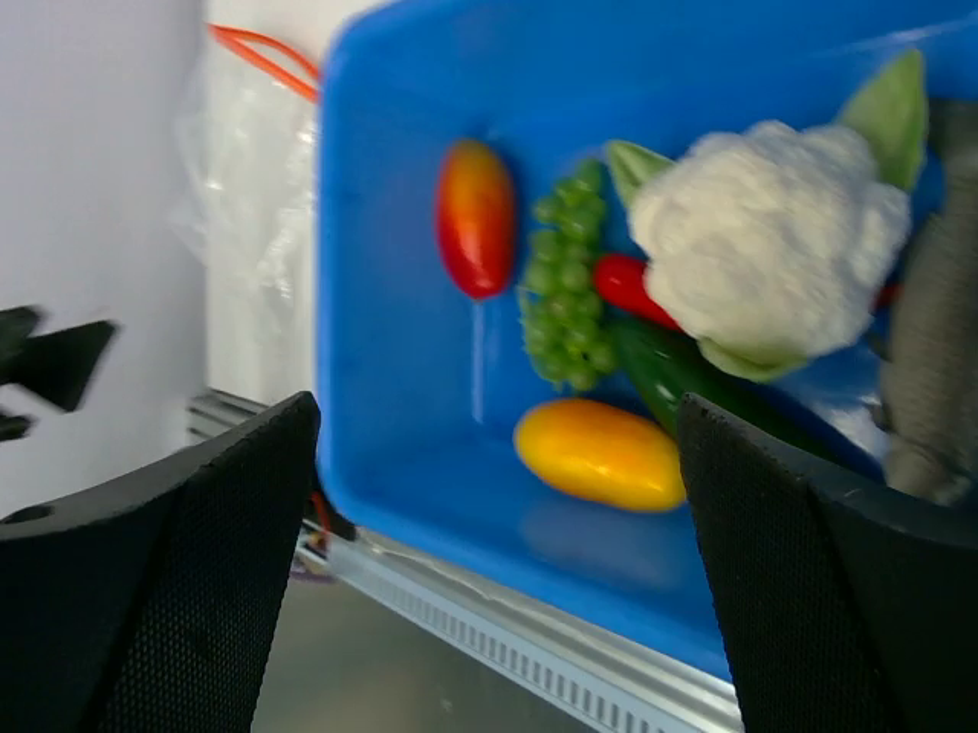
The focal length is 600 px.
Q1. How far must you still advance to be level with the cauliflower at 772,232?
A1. Approximately 11.4 cm

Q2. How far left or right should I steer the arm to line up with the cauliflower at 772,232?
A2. Right by 11.2 cm

